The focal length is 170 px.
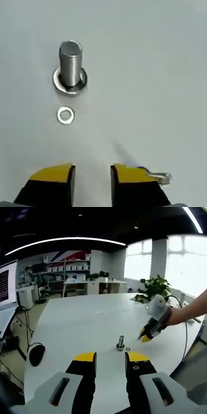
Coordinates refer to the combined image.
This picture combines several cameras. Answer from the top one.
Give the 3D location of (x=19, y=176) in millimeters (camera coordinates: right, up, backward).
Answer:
(-81, -74, -144)

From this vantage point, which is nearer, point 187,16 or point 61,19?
point 61,19

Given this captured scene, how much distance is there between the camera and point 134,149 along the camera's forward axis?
6.89 inches

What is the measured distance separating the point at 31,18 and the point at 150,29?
183mm

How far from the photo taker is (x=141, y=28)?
241 millimetres

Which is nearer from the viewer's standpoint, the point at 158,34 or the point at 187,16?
the point at 158,34

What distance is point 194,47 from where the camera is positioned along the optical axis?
0.824 feet

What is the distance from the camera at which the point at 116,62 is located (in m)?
0.210

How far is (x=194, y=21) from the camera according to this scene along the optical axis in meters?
0.283

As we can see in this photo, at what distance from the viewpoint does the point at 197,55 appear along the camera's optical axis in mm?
245

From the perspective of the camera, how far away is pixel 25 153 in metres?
0.153

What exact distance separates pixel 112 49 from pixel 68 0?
0.120 m

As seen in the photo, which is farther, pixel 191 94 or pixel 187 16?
pixel 187 16

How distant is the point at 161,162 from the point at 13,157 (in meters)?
0.155

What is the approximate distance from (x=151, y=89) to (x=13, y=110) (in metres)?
0.161

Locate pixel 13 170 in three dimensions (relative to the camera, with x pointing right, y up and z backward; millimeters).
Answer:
(-87, -69, -145)

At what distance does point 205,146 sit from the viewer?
0.628 ft

